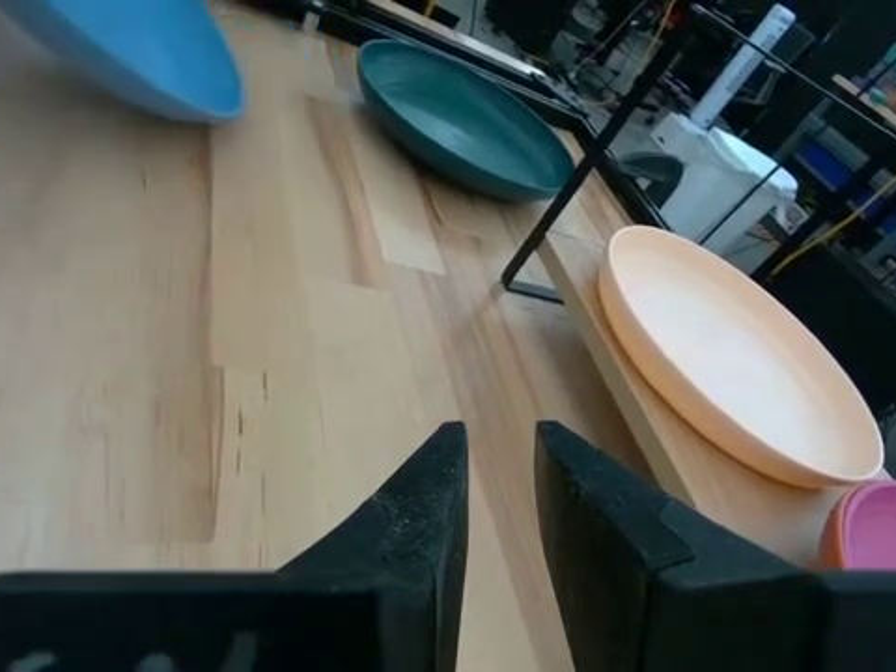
[INFO] jaw tips to the orange plate at pixel 728,357 forward along the tool axis: 224 millimetres
[INFO] lateral gap from the jaws to the orange plate at pixel 728,357: 147 millimetres to the right
[INFO] distance from fingertips to the black post at pixel 671,45: 264 millimetres
